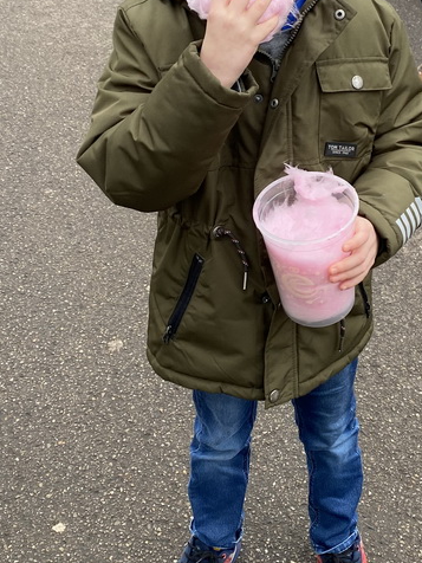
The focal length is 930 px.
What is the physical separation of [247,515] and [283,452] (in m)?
0.22

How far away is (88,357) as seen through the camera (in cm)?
290

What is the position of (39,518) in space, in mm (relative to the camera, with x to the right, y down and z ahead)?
(-421, 582, 2425)

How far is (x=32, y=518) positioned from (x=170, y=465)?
37cm

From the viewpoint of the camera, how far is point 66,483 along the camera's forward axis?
251cm

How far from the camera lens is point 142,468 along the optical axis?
254 centimetres

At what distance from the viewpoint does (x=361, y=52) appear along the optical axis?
1.66m

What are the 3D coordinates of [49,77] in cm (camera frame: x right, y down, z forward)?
(-79, -100, 455)

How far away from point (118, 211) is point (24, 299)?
59 centimetres

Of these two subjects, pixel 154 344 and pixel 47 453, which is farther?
pixel 47 453

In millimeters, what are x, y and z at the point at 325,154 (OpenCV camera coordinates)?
(210, -232, 1684)

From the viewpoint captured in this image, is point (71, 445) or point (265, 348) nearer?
point (265, 348)

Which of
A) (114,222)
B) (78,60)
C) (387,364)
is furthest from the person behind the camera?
(78,60)

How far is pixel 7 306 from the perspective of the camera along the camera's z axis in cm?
312

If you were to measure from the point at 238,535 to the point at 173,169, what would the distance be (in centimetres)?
107

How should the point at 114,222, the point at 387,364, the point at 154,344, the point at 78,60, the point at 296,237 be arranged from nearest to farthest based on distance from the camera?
1. the point at 296,237
2. the point at 154,344
3. the point at 387,364
4. the point at 114,222
5. the point at 78,60

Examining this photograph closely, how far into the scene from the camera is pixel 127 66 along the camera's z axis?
5.30 feet

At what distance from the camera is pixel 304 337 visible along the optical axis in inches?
71.3

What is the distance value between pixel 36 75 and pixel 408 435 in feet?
9.23

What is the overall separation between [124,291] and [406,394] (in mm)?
1002

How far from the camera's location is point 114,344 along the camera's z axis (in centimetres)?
294

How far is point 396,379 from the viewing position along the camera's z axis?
2.79 metres

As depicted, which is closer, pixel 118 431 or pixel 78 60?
pixel 118 431
